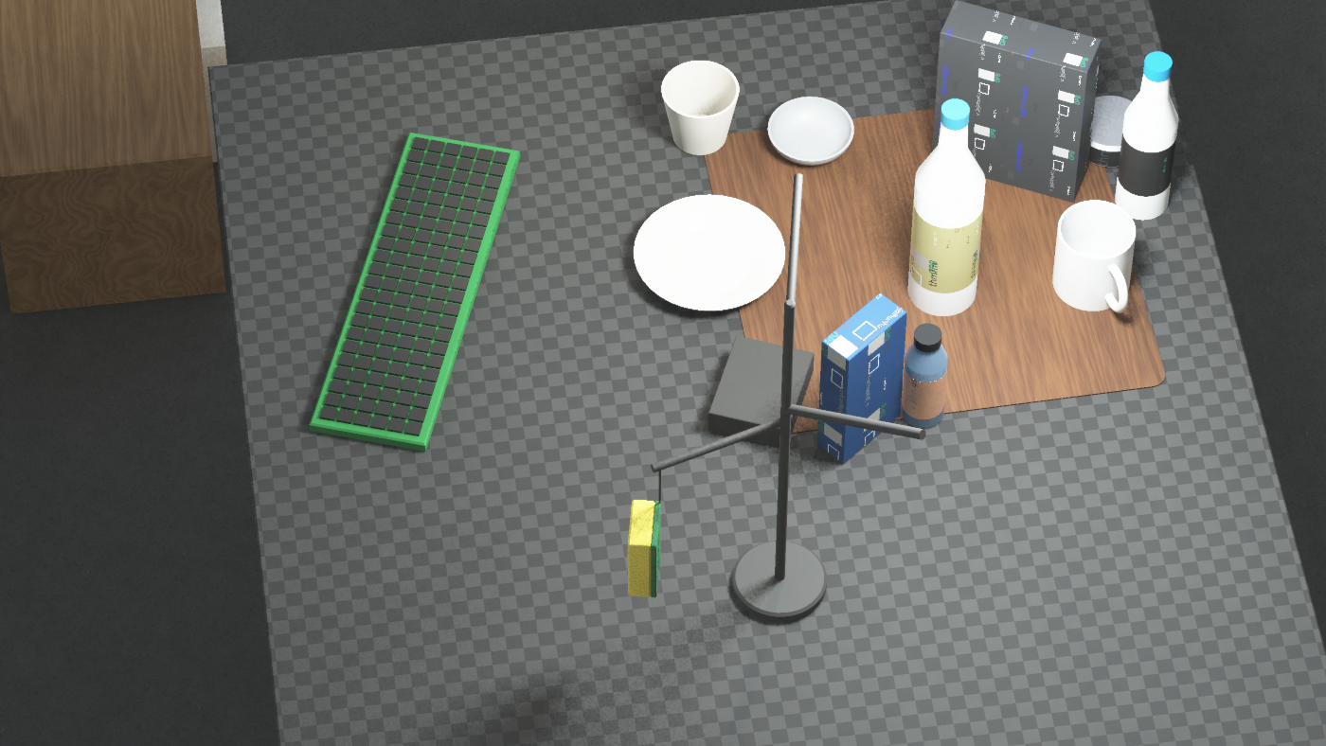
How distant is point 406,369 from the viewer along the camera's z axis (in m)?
5.350

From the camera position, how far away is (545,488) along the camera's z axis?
5266 mm

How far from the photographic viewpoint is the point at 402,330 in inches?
211.84

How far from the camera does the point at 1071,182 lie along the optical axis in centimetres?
549.3

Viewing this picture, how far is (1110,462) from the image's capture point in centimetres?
529.1

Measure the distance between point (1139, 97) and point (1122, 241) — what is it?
163 millimetres

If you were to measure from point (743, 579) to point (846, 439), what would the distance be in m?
0.202

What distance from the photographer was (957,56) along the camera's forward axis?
540.4 cm

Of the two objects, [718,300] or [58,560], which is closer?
[718,300]

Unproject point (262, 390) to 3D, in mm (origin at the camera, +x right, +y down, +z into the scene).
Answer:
(-437, 19, 5349)

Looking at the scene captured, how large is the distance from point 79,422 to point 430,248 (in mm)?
1142

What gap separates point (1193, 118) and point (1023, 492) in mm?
1644

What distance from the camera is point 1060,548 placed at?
521.8 cm

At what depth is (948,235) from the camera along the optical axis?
530.7 cm

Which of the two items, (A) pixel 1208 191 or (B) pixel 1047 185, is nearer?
(B) pixel 1047 185

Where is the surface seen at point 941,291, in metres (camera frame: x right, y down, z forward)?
(0.307, -0.090, 5.382)
